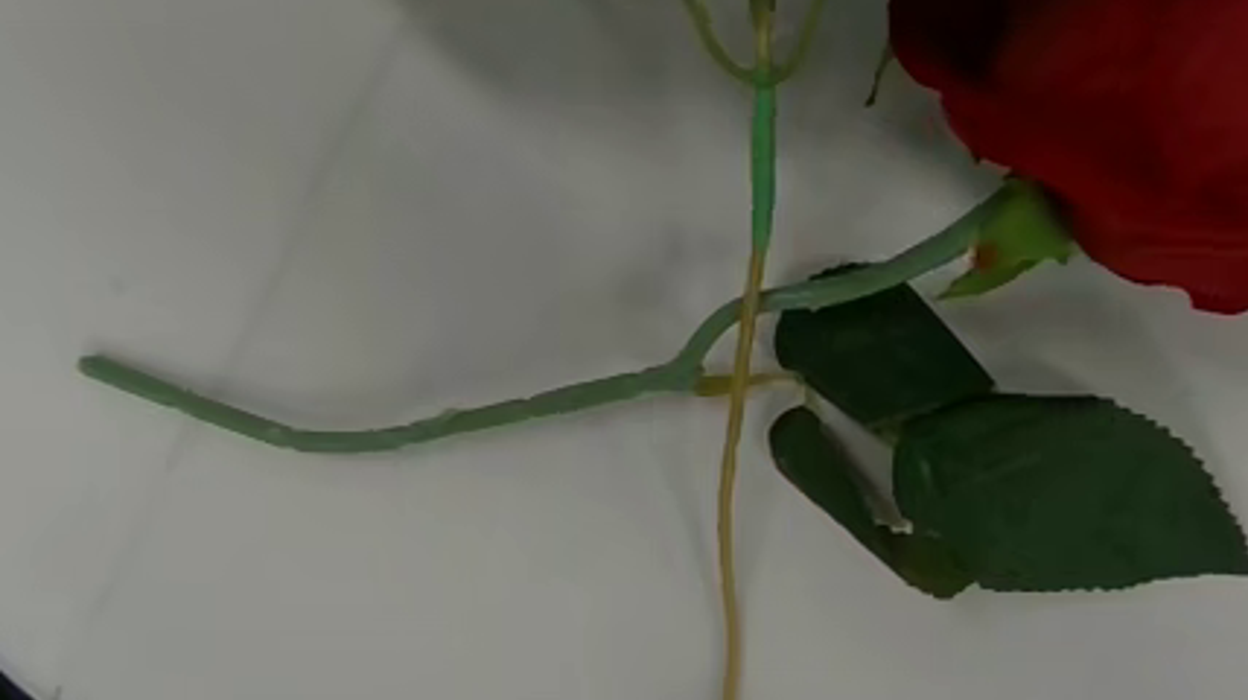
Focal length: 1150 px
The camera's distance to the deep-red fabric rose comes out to 14 centimetres.
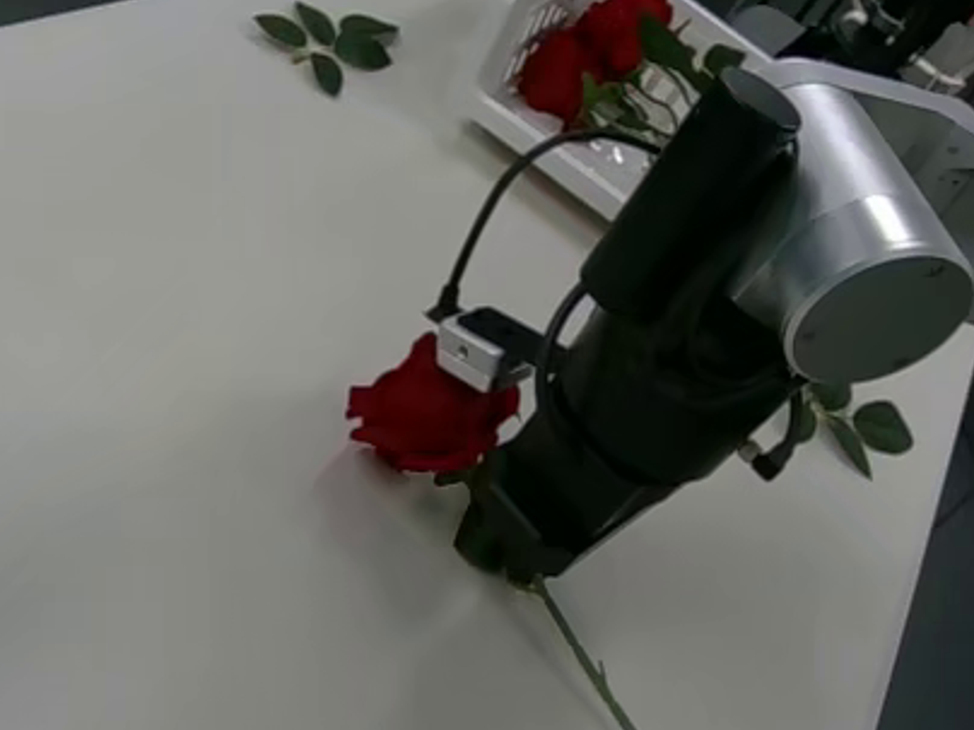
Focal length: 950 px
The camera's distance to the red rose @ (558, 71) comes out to 83 centimetres.
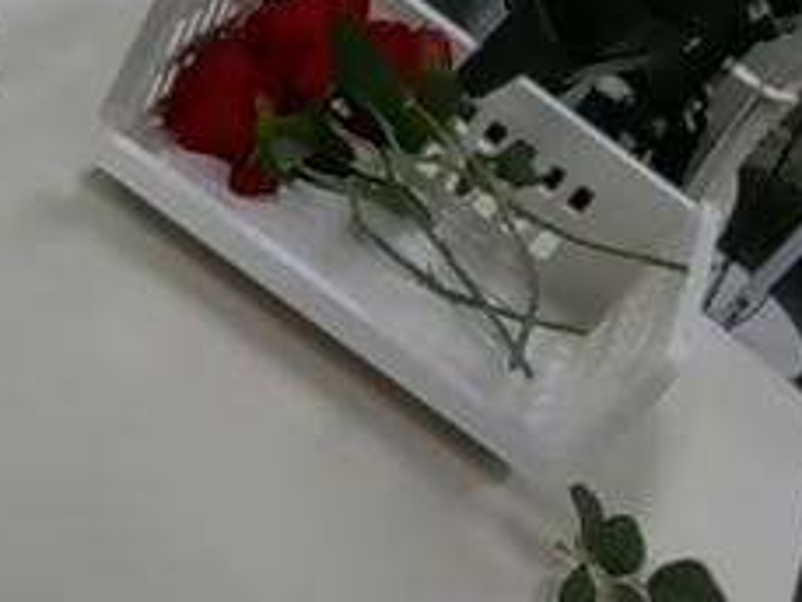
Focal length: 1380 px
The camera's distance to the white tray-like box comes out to 84 centimetres.
